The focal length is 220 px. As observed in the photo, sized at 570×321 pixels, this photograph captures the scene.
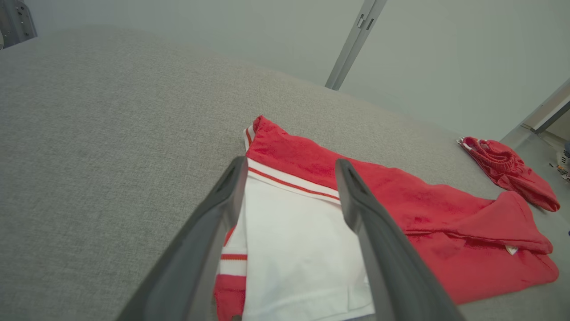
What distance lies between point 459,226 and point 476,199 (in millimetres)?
82

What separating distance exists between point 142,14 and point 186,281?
2.594 ft

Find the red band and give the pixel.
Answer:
(401,201)

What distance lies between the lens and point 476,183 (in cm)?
35.5

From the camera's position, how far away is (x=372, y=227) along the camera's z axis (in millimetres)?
71

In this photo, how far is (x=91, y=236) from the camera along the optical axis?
0.14 m

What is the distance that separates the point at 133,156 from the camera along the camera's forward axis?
18.6cm

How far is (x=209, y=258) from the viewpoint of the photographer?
64mm

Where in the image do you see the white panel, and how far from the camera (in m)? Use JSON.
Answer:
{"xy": [294, 241], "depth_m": 0.166}

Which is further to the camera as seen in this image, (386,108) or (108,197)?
(386,108)

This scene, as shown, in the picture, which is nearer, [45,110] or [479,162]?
[45,110]

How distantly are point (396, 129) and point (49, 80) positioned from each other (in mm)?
494

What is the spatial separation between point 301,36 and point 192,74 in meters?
0.48

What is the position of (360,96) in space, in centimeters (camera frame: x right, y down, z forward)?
(29.5, -21.5, 82.6)

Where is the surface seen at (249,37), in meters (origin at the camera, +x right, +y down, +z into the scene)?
(-0.103, -0.351, 0.663)

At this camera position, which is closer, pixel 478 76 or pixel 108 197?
pixel 108 197

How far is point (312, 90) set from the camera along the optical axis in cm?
41.1

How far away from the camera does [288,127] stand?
28.3 cm

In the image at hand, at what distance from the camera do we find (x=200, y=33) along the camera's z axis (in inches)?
25.46
